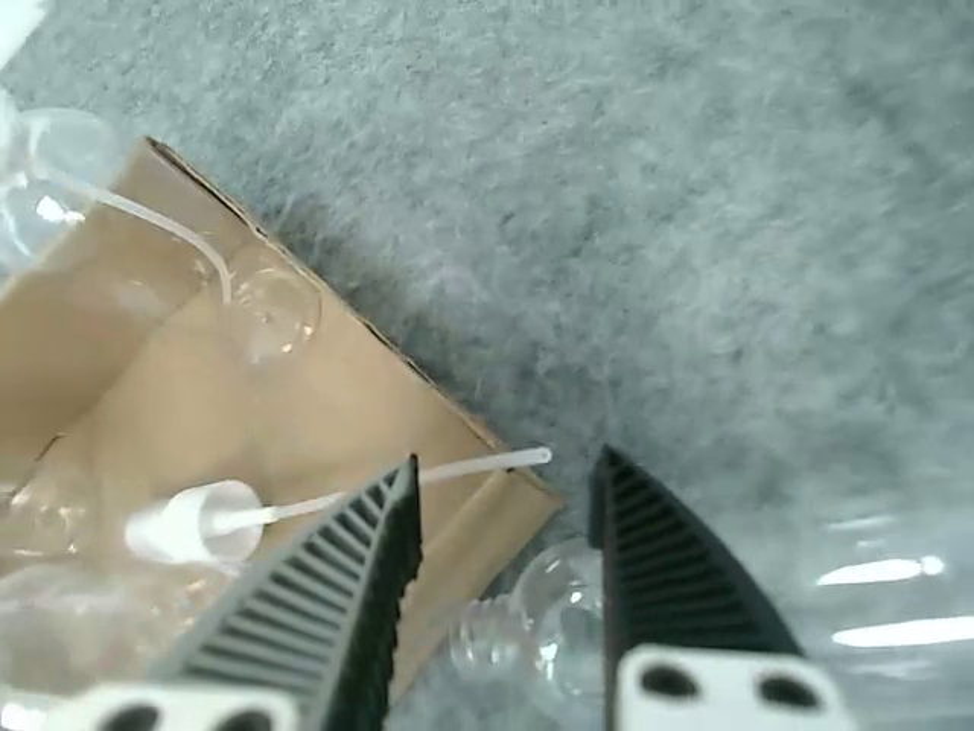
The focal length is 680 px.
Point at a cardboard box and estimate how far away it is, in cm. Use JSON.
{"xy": [137, 402], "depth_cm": 22.8}
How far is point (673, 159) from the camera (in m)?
0.193
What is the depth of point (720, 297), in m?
0.183
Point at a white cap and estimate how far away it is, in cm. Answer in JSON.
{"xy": [171, 532], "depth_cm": 19.5}
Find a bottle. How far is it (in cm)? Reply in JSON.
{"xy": [536, 632], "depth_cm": 17.5}
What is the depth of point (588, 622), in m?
0.172
